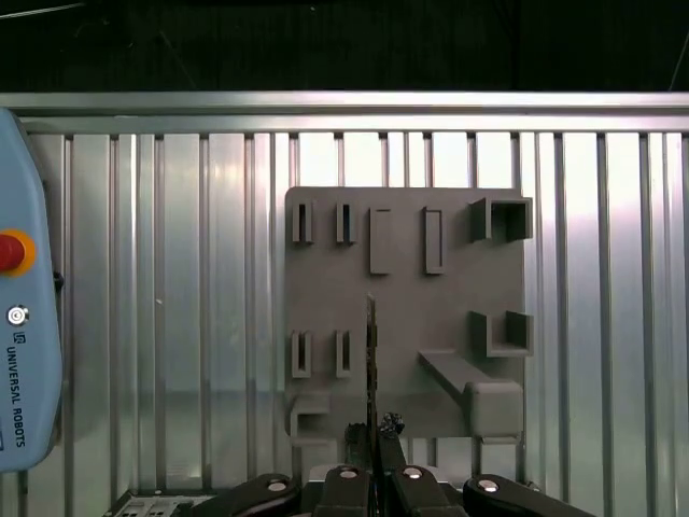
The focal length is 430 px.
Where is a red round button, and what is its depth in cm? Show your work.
Position in the image: (13, 253)
Opposite edges: (12, 237), (12, 269)
Size in pixels = 269 - 237 = 32 px
True size: about 2.5 cm
Distance = focal length * true size / size in pixels = 430 * 2.5 / 32 = 33.6 cm
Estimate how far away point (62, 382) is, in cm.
36.9
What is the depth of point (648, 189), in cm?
38.5
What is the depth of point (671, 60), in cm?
121.1
